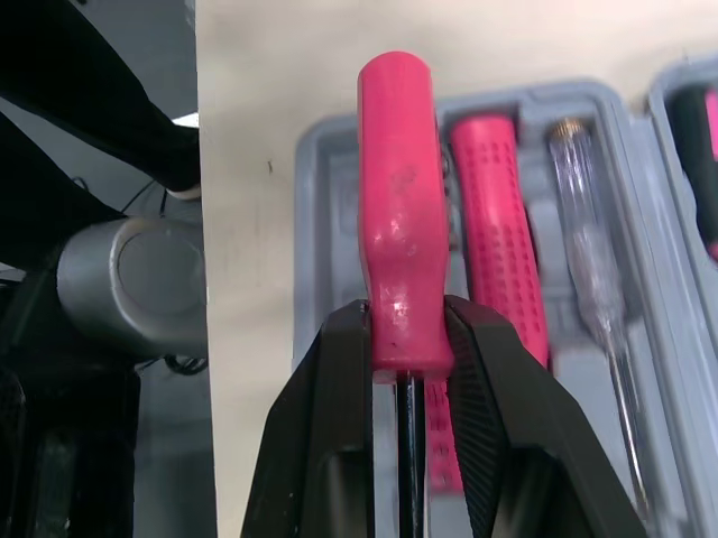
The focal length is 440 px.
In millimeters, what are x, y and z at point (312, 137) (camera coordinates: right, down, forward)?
(-20, -58, 188)

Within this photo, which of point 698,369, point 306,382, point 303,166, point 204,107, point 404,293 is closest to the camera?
point 306,382

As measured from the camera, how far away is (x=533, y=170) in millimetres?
176

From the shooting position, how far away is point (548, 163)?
0.18 meters

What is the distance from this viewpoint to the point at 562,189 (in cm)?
17.0

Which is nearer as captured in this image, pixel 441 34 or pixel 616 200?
pixel 616 200

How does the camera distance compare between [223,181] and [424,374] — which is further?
[223,181]

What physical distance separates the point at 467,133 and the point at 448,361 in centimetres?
11.9

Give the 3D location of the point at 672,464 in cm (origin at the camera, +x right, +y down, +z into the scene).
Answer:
(9.4, 5.8, 13.2)

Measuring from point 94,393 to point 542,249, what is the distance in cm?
26.7

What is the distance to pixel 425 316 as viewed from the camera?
3.53 inches

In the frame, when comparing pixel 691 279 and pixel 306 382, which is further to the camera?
pixel 691 279

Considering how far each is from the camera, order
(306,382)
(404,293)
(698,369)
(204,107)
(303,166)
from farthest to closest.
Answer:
1. (204,107)
2. (303,166)
3. (698,369)
4. (404,293)
5. (306,382)

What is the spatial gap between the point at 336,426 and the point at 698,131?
171 millimetres

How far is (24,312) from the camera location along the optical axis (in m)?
0.28

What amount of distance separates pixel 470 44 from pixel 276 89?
9.8cm

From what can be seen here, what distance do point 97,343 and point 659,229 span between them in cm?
32.4

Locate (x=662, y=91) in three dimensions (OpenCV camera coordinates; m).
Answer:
(0.118, -0.070, 0.170)

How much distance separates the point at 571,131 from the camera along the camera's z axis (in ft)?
0.57

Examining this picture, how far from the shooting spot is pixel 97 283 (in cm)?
28.7

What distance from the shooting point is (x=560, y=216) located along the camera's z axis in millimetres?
167

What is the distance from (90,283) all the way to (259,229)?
0.521 ft

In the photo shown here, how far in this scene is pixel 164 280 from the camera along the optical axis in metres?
0.31
